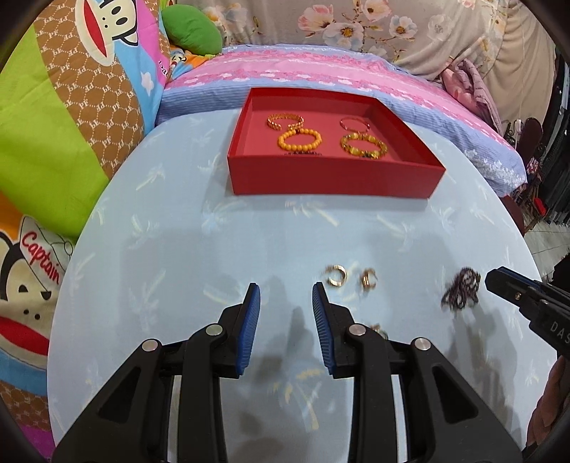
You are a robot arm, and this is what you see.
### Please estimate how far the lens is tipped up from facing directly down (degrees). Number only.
37

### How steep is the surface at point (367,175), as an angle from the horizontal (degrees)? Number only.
88

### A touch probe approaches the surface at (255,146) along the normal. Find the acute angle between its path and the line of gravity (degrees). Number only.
1

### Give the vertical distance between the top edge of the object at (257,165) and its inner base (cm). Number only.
4.9

